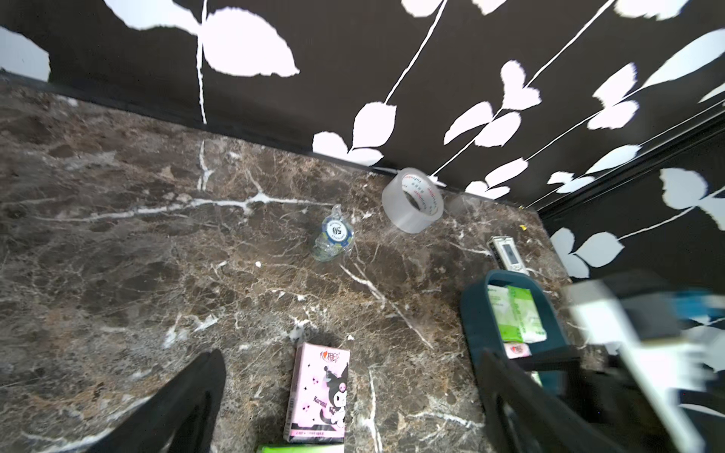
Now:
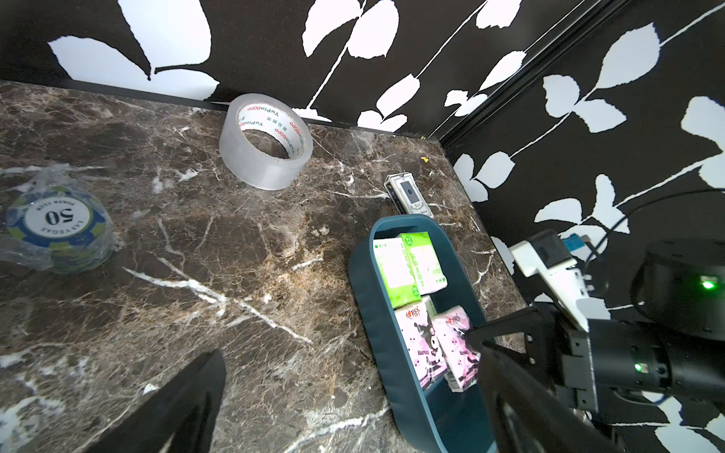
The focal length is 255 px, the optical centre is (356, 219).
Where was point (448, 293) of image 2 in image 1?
[546, 347]
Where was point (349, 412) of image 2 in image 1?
[456, 411]
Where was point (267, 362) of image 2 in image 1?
[406, 350]
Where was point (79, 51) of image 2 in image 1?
[324, 139]
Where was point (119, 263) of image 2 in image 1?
[338, 261]
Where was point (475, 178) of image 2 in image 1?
[574, 253]
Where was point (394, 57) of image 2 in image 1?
[509, 147]
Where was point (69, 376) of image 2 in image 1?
[320, 315]
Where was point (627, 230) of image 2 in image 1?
out of view
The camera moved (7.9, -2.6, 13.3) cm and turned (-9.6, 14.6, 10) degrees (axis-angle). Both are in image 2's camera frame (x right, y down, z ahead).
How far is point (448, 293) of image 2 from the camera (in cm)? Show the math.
Match in image 1: (546, 347)
Lens distortion: small, but non-square pixels can throw off triangulation
Estimated depth ~ 37.2 cm
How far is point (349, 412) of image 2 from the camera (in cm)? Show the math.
Match in image 1: (456, 411)
Lens distortion: small, but non-square pixels can throw off triangulation
Estimated depth ~ 25.2 cm
